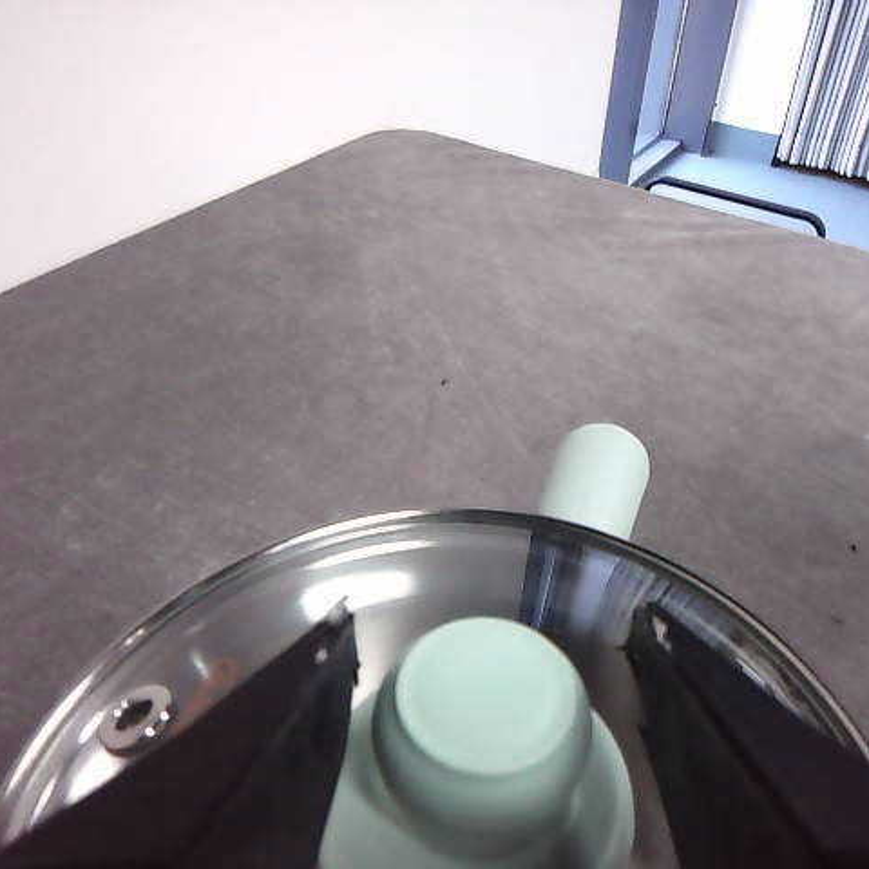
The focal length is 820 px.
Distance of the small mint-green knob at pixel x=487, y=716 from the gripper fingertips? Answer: About 1.4 centimeters straight-line.
